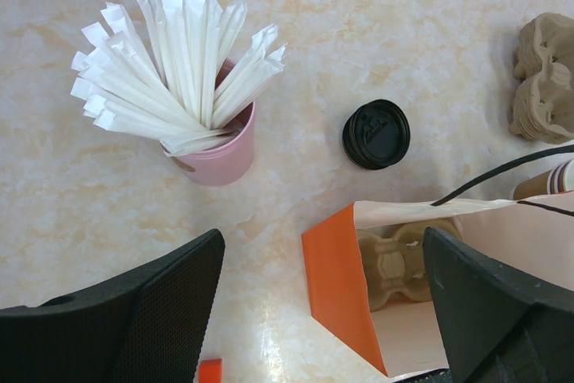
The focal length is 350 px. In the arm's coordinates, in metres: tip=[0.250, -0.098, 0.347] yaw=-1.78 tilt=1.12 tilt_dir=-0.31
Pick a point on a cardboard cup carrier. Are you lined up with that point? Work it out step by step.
Cardboard cup carrier: pixel (395, 263)
Where the gripper would land if it went straight down: (272, 264)
Gap right in the image: about 0.157 m
Gap up in the image: about 0.002 m
Image right, in the arm's axes = (cos(yaw), sin(yaw)) = (cos(-1.78), sin(-1.78)) = (-0.208, -0.978)
Image up, in the arm's axes = (-sin(yaw), cos(yaw)) = (0.978, -0.208)
Move = gap right * image right + gap up * image up = 0.157 * (-0.208, -0.978) + 0.002 * (0.978, -0.208) = (-0.031, -0.154) m
Target = tip + move = (0.250, -0.098) + (-0.031, -0.154) = (0.219, -0.252) m
Length of the move = sqrt((-0.031)^2 + (-0.154)^2) = 0.157 m
Lined up (within 0.02 m)? 0.157 >= 0.02, so no
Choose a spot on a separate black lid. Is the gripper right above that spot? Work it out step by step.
Separate black lid: pixel (376, 132)
Where the gripper would land if it went straight down: (272, 264)
Gap right in the image: about 0.136 m
Gap up in the image: about 0.182 m
Image right, in the arm's axes = (cos(yaw), sin(yaw)) = (cos(-1.78), sin(-1.78)) = (-0.208, -0.978)
Image up, in the arm's axes = (-sin(yaw), cos(yaw)) = (0.978, -0.208)
Move = gap right * image right + gap up * image up = 0.136 * (-0.208, -0.978) + 0.182 * (0.978, -0.208) = (0.150, -0.171) m
Target = tip + move = (0.250, -0.098) + (0.150, -0.171) = (0.400, -0.269) m
Length of the move = sqrt(0.150^2 + (-0.171)^2) = 0.227 m
Lined up (within 0.02 m)? 0.227 >= 0.02, so no
